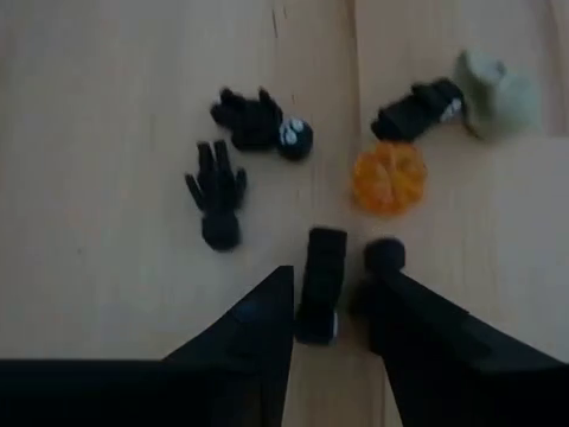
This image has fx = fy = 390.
quick q: pixel (306, 359) under 50 millimeters from the cam? (Y/N) Answer: N
Taking 71 millimeters as the threshold, is the pale skull at (498, 96) beyond it from the camera? (Y/N) Answer: Y
Which is at a greater distance from the camera, pixel (325, 121) or the black bar-shaped trinket at (321, 267)? Answer: My answer is pixel (325, 121).
At what distance from the camera does pixel (31, 107) appear (mm)? Answer: Depth: 138 millimeters.
Give me the depth of pixel (234, 161). In mm, please. Answer: About 134 millimeters.
